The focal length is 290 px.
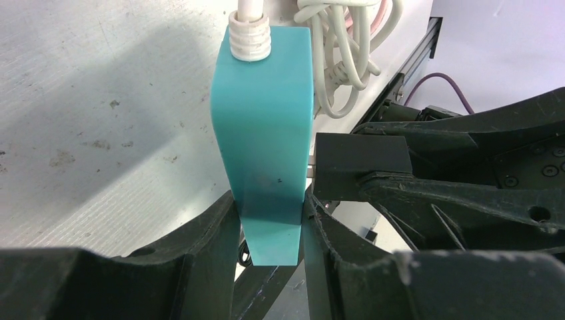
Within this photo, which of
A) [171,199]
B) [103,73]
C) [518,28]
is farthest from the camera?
[518,28]

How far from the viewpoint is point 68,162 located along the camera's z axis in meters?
0.128

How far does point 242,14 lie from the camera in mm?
85

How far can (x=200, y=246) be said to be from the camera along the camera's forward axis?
79 millimetres

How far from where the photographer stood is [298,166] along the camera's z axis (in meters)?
0.104

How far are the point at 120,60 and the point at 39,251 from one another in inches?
4.73

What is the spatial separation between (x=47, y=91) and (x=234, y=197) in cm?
8.5

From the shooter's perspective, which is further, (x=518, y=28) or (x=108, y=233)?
(x=518, y=28)

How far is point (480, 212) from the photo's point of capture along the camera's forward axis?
146 mm

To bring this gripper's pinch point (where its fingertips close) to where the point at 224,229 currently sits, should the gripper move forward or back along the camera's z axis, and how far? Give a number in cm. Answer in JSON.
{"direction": "back", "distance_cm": 4.5}

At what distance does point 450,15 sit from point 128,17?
671mm

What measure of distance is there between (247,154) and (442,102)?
74.6 centimetres

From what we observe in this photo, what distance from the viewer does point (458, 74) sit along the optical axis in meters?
0.659

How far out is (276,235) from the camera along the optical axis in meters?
0.156

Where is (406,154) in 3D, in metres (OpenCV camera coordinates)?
(0.065, -0.005, 0.148)

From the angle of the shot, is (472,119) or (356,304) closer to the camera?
(356,304)

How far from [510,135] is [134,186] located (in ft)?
0.703

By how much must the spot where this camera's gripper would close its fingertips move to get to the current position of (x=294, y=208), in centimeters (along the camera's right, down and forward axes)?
(1.1, 0.3, -1.9)

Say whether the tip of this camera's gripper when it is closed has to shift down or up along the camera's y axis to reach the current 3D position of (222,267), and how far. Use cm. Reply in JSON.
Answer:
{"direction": "down", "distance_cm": 1.9}

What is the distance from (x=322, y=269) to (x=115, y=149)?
0.124m

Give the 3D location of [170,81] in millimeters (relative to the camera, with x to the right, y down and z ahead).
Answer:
(-60, -45, 155)

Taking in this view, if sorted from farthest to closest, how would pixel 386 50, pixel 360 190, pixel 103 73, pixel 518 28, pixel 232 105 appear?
pixel 518 28 > pixel 386 50 > pixel 360 190 > pixel 103 73 > pixel 232 105

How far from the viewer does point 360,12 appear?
18.8 centimetres

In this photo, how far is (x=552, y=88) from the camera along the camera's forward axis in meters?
0.565

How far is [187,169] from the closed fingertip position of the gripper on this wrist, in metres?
0.069

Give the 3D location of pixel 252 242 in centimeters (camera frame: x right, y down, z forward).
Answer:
(-1.6, 4.5, 16.4)

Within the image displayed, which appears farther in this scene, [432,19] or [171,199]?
[432,19]
